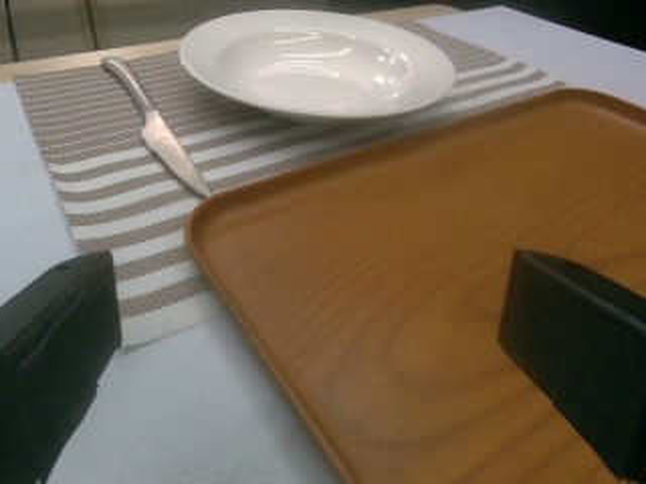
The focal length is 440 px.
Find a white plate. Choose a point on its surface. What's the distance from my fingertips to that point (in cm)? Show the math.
Where the fingertips would meet: pixel (304, 271), depth ≈ 11.4 cm
White plate: pixel (317, 65), depth ≈ 38.9 cm
Ahead = object depth − fingertip depth = 38.9 − 11.4 = 27.5 cm
Right of the fingertips ≈ 3.6 cm
Down from the fingertips ≈ -16.5 cm
Total distance = √(ahead² + right² + down²) = √(27.5² + 3.6² + (-16.5)²) = 32.3 cm
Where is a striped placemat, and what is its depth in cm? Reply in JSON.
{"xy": [128, 204], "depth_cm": 24.6}
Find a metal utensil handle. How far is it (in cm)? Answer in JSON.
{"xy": [116, 65], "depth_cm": 37.4}
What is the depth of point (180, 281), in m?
0.208
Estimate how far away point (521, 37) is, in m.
0.509
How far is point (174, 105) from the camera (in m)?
0.338
